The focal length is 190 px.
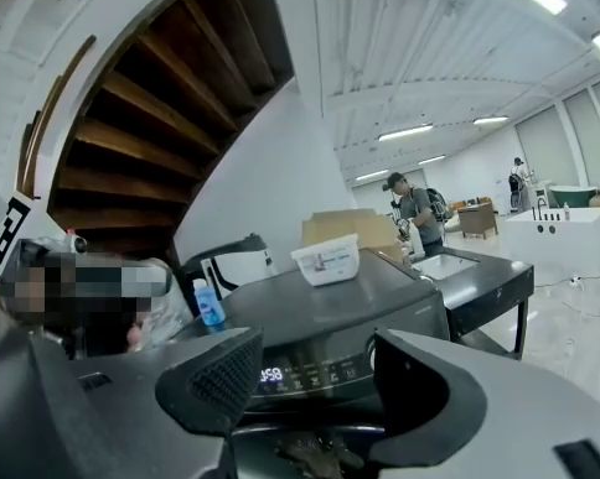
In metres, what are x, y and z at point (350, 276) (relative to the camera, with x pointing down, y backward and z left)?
(0.087, -0.421, -0.117)

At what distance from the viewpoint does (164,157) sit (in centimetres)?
117.4

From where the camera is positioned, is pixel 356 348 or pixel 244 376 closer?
pixel 244 376

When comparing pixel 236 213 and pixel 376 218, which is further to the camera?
pixel 236 213

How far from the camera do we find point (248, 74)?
1237mm

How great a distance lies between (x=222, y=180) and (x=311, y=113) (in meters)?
1.137

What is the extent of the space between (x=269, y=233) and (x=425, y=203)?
1.544 m

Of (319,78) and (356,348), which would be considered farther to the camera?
(319,78)

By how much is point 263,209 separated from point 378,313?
62.06 inches

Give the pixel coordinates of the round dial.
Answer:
(372, 355)

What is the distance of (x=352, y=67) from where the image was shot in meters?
1.603

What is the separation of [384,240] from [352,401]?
2.826 ft

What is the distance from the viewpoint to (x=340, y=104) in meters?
2.099

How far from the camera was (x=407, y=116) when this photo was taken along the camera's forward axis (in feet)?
9.492

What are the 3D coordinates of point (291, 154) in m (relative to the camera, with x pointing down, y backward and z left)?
(-0.805, -1.668, 0.081)

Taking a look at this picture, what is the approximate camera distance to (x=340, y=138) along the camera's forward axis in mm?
3415

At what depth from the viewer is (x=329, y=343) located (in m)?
0.238

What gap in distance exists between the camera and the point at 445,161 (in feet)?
13.620
